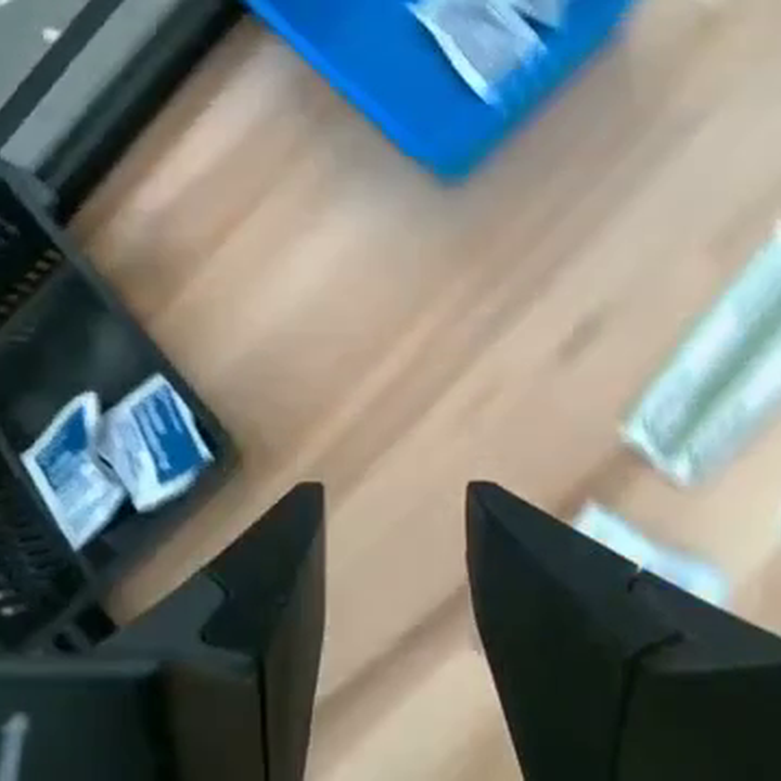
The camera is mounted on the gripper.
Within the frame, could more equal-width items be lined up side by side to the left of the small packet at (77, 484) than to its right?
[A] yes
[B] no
[B] no
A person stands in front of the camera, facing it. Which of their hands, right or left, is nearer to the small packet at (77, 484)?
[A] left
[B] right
[B] right
